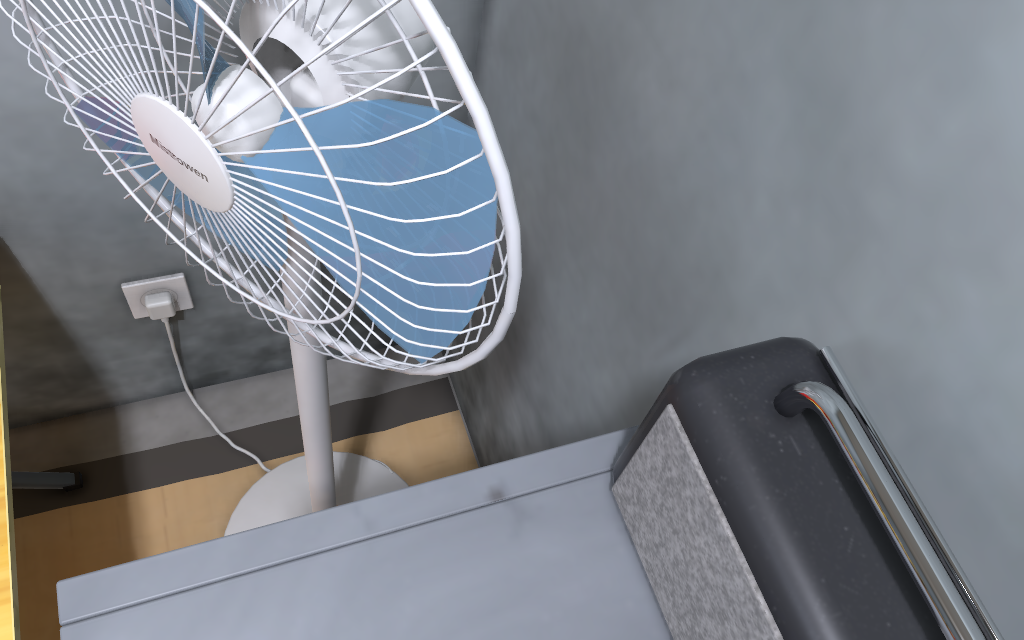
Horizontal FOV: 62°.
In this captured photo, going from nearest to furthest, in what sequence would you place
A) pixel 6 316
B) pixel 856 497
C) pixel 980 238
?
1. pixel 856 497
2. pixel 980 238
3. pixel 6 316

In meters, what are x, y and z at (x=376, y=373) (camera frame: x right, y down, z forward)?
(-0.246, 0.097, 1.546)

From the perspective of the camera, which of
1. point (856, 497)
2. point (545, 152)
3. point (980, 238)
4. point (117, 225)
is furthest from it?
point (117, 225)

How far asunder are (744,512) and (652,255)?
37.8 cm

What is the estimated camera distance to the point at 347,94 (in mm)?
510

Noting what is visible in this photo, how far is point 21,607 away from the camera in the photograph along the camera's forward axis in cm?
125.4

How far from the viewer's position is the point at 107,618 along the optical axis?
0.439m

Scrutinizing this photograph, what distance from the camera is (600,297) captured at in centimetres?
83.7

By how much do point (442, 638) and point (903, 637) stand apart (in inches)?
9.15

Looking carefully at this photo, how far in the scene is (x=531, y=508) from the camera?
505mm

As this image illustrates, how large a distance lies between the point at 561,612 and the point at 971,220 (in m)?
0.293

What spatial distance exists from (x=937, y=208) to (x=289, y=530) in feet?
1.252

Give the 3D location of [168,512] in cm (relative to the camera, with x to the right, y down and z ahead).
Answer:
(-54.9, 30.8, 135.9)

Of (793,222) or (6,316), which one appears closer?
(793,222)

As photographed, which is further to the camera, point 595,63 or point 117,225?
point 117,225

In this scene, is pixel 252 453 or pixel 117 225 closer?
pixel 117 225

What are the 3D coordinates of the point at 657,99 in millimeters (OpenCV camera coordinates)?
(112, -170, 655)

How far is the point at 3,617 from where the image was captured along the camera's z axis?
79.3 centimetres

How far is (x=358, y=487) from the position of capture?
1.399 meters

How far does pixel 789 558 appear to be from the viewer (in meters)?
0.350

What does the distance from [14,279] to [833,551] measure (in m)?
1.095

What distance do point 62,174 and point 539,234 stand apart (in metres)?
0.558

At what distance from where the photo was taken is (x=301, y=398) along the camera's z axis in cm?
87.6
